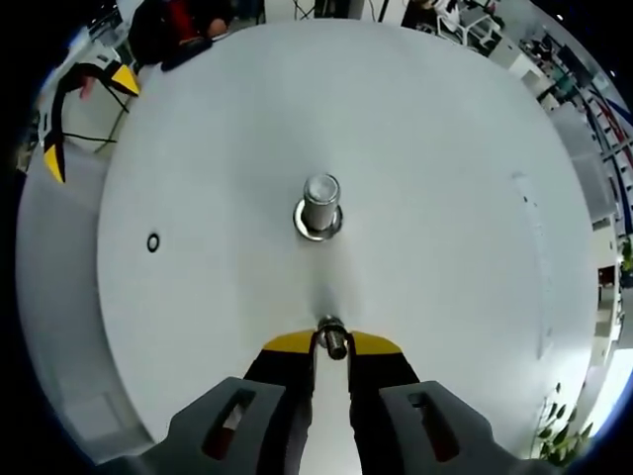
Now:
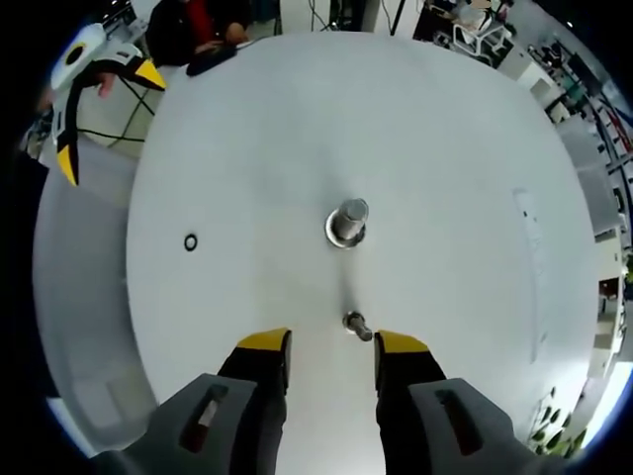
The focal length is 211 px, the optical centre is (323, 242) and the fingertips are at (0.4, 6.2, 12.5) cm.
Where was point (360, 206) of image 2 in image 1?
[328, 183]
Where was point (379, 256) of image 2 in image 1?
[361, 249]
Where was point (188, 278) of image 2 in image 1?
[154, 282]
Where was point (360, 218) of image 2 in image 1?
[329, 199]
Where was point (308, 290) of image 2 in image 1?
[278, 290]
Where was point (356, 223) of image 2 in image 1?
[326, 206]
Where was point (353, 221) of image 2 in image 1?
[321, 203]
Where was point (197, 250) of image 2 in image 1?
[161, 251]
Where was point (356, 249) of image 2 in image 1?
[333, 241]
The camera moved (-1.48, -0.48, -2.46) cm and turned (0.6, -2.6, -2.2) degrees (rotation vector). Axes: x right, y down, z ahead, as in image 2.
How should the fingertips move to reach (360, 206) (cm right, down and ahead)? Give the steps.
Match in image 1: (328, 183)
Lens distortion: small
Corrected for the turn = (328, 183) rotated by (-0.6, 2.6, 2.2) degrees = (340, 186)
Shift in x = 340 - 360 = -20 px
Pixels from centre = 340 - 323 = 17 px
Depth = (focal length * move right - pixels from centre * move ahead) / shift = (211 * (-1.48) - 17 * (-2.46)) / (-20) = (-312.28 - (-41.82)) / (-20) = -270.46 / (-20) = 13.5 cm
Right of the camera = (x - centre x) * depth / focal length = (360 - 323) * 13.5 / 211 = 2.4 cm
Down from the camera = (y - centre y) * depth / focal length = (206 - 242) * 13.5 / 211 = -2.3 cm
Offset = (right, down, depth) - fingertips = (2.4, -2.3, 13.5) - (0.4, 6.2, 12.5) = (2.0, -8.5, 1.0) cm
Between the fingers? no
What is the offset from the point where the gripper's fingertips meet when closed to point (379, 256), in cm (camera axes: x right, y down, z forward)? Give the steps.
Match in image 1: (361, 249)
Lens distortion: small
Corrected for the turn = (361, 249) rotated by (-0.6, 2.6, 2.2) degrees = (371, 253)
Shift in x = 371 - 379 = -8 px, too small to triangulate
Depth ≈ 19.3 cm
Right of the camera = (x - centre x) * depth / focal length = (379 - 323) * 19.3 / 211 = 5.1 cm
Down from the camera = (y - centre y) * depth / focal length = (256 - 242) * 19.3 / 211 = 1.3 cm
Offset = (right, down, depth) - fingertips = (5.1, 1.3, 19.3) - (0.4, 6.2, 12.5) = (4.7, -4.9, 6.8) cm
Between the fingers? no
